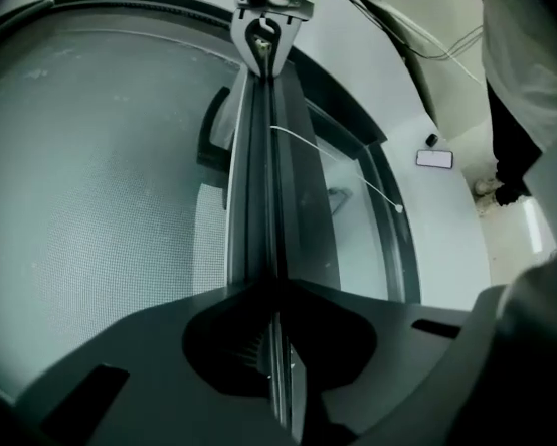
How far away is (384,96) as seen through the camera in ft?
1.368

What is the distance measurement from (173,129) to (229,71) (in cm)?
24.0

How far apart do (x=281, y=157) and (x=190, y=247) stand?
0.130 meters

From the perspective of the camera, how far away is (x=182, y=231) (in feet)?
0.473

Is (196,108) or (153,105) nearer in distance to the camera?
(153,105)

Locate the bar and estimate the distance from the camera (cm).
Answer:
(263, 185), 12.9 cm

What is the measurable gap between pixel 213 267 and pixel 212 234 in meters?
0.036

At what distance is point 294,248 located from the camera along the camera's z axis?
0.121 m

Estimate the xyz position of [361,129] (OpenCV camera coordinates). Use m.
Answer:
(0.362, -0.395, 0.538)

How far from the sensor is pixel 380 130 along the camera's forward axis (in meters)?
0.550

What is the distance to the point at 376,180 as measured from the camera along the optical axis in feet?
1.945

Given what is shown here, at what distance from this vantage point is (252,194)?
122 mm

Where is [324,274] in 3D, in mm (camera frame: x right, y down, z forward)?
(47, 53, 151)

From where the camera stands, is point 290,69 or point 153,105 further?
point 290,69

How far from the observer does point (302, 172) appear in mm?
155

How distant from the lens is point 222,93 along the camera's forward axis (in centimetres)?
15.9

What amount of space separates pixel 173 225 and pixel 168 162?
7.7 centimetres
